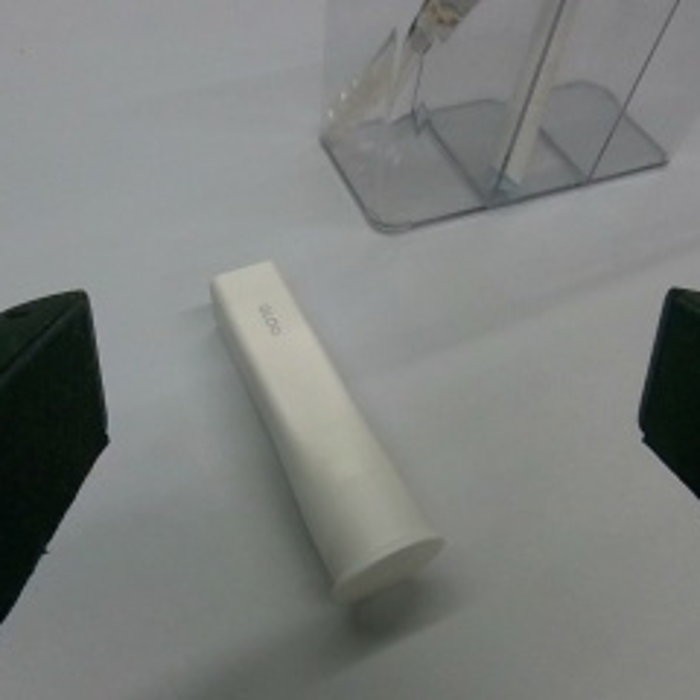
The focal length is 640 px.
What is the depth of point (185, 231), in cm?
21.1
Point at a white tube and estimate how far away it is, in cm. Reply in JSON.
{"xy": [374, 538], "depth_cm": 13.0}
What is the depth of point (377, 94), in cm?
18.8
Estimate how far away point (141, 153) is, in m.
0.234
